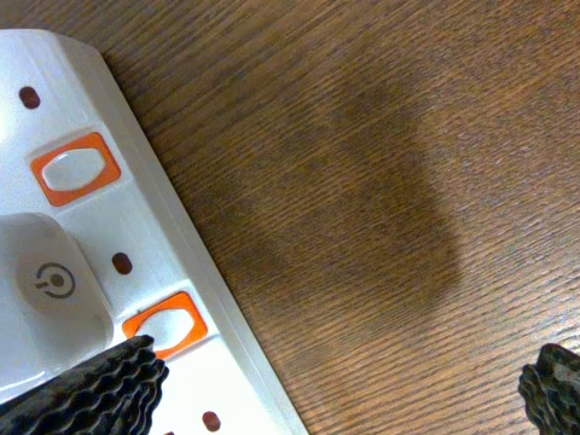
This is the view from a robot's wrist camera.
- the orange switch at 160,322 left or right of hand: left
- fingers to the orange switch at 160,322 forward along the approach axis (inches): 0.8
